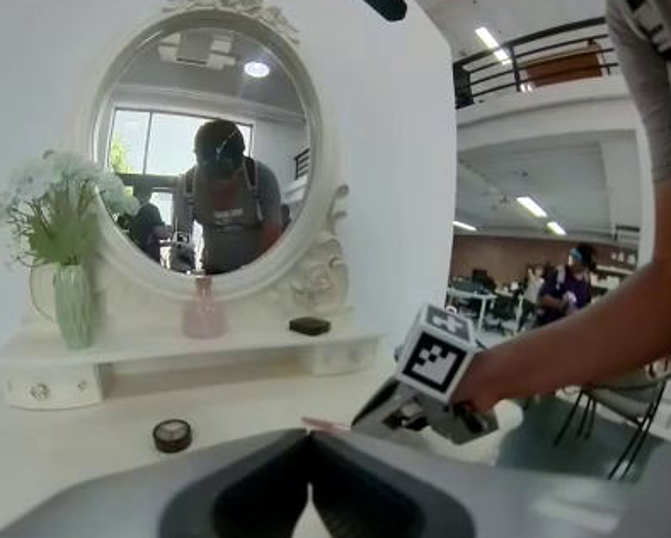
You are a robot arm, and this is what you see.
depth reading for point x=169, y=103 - 404 mm
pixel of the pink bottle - x=203, y=315
